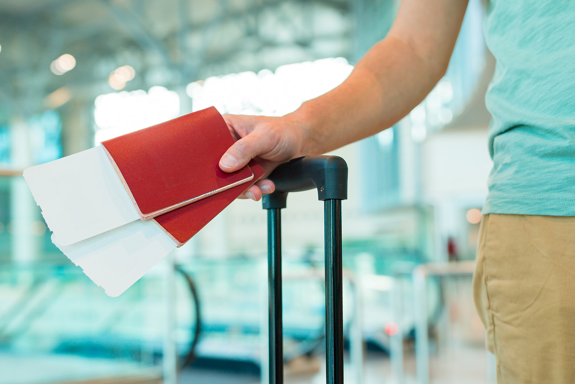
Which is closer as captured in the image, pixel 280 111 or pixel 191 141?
pixel 191 141

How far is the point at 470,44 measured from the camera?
504 cm

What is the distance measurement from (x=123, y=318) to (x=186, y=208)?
9.92 ft

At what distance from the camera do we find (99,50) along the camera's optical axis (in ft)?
45.7

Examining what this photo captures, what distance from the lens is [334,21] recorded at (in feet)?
40.7

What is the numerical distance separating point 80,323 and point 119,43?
38.3 feet

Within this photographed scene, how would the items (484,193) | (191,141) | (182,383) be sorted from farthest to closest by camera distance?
(484,193) > (182,383) > (191,141)

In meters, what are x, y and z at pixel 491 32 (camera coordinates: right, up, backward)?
(0.29, 0.23, -0.82)

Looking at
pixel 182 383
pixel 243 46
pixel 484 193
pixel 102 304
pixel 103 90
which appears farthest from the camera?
pixel 103 90

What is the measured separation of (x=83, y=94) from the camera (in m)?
14.9

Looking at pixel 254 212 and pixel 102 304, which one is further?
pixel 254 212

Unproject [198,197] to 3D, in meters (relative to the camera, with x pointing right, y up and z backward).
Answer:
(-0.10, -0.01, -0.66)

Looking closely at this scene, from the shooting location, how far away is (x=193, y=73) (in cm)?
900

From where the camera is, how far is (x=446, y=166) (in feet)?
21.8

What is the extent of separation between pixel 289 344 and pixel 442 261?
254 centimetres

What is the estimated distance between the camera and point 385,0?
29.0 feet

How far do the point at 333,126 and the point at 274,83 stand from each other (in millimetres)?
12055

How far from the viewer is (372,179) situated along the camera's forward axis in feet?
33.1

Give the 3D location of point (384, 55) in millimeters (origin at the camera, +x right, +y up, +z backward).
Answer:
(152, 214, -893)

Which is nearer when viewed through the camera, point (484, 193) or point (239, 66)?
point (484, 193)

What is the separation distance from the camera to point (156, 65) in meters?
14.1

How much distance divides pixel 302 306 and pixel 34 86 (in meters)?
11.1

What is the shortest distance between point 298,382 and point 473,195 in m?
3.43
